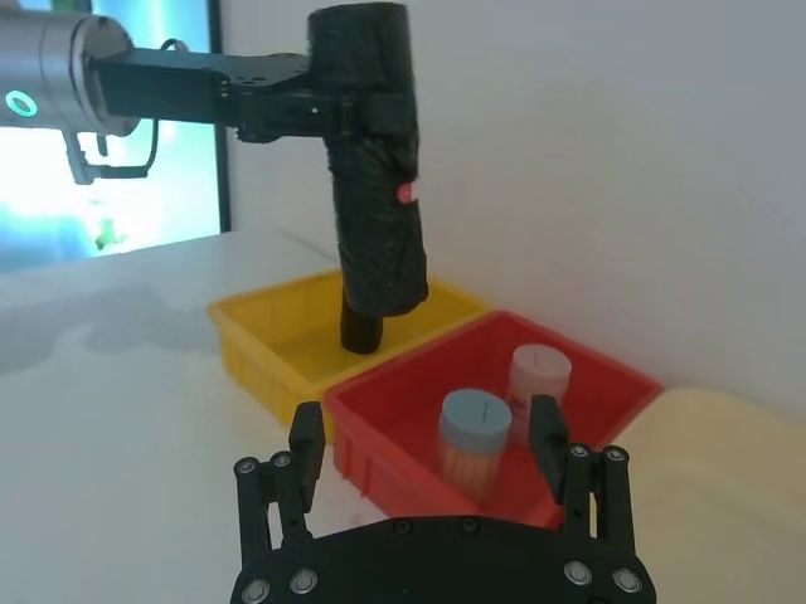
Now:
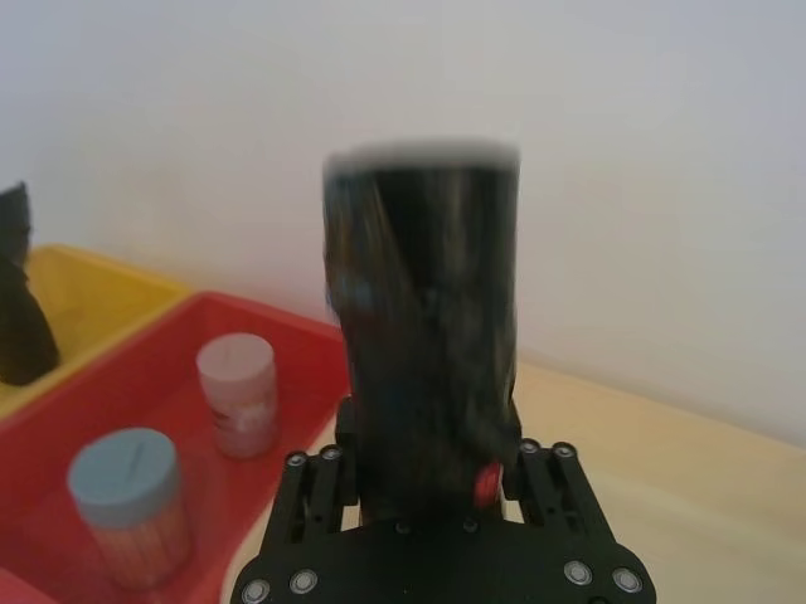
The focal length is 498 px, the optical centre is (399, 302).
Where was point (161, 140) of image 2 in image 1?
[460, 155]
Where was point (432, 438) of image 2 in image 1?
moved
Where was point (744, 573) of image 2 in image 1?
out of view
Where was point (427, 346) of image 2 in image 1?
moved
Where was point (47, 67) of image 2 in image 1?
hidden
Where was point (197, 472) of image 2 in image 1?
hidden
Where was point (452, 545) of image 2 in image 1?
on the gripper
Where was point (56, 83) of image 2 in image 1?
hidden
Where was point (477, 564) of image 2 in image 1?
on the gripper
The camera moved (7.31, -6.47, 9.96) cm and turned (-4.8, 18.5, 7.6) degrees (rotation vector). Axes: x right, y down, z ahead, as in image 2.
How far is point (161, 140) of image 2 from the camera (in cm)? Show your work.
Same point in image 1: (460, 155)
Lens distortion: small
Without the rotation = (460, 155) rotated by (4.8, -18.5, -7.6) degrees = (273, 109)
Shift in x = 273 - 161 = 112 px
Pixels from centre = 273 - 399 = -126 px
Depth = (focal length × move right - pixels from centre × move ahead) / shift = (498 × 7.31 - (-126) × 9.96) / 112 = (3640.38 - (-1254.96)) / 112 = 4895.34 / 112 = 43.7 cm
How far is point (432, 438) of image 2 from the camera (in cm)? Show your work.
Same point in image 1: it moved, so can't triangulate
Estimated depth ≈ 11.2 cm
